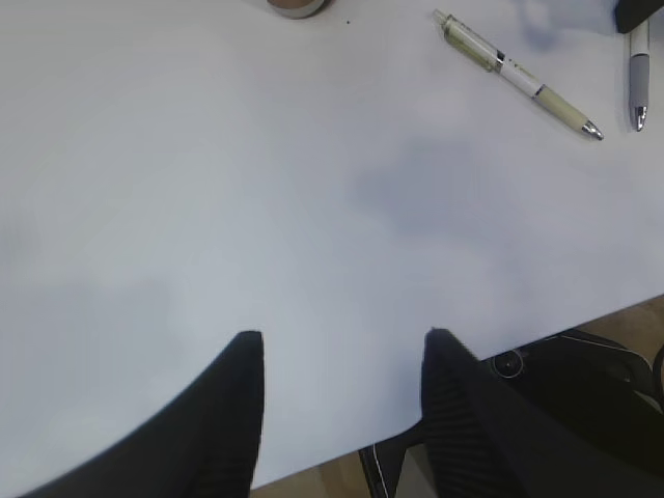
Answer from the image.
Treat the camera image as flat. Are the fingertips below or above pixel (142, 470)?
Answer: Above.
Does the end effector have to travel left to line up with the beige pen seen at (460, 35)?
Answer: No.
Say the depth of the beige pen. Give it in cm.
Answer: Approx. 36.1 cm.
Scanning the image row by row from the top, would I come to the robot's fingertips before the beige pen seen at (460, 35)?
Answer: No.
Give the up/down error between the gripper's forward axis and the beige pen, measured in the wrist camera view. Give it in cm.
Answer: 7.2 cm up.
